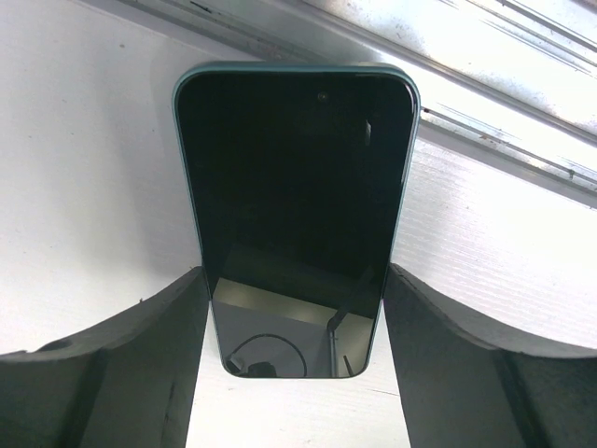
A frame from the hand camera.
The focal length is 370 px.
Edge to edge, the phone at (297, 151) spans 6.9 centimeters.
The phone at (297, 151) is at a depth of 11.2 centimeters.
